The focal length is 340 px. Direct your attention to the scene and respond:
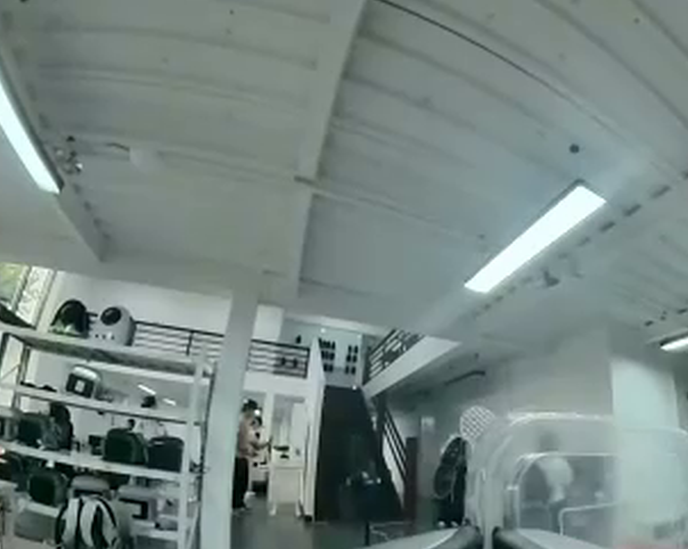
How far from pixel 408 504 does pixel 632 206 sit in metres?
4.770

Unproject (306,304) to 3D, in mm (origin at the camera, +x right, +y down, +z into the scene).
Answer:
(-374, 286, 3583)

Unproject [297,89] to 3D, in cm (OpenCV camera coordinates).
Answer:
(-28.0, -94.6, 185.1)

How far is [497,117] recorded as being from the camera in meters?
1.669

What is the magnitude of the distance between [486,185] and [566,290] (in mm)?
1623

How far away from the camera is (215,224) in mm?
3053

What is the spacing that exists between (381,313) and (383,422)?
9.712 ft

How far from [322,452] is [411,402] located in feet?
6.075

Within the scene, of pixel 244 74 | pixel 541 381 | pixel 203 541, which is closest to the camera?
pixel 244 74

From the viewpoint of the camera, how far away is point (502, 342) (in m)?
3.796

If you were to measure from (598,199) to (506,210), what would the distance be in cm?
84.5

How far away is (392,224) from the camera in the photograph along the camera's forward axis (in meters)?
2.651

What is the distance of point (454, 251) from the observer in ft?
9.126

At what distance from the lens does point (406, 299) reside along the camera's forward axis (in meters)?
3.693

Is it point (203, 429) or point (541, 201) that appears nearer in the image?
point (541, 201)

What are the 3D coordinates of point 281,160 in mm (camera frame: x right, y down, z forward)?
(-407, -711, 2319)

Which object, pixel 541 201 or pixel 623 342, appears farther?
pixel 623 342

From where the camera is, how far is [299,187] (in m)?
2.164

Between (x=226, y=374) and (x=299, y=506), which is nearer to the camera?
(x=226, y=374)

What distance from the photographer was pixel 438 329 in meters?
3.696

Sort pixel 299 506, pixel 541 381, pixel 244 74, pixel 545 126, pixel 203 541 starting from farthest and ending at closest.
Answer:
pixel 299 506
pixel 541 381
pixel 203 541
pixel 244 74
pixel 545 126

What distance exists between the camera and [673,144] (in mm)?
1343

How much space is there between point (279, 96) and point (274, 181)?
0.619 m
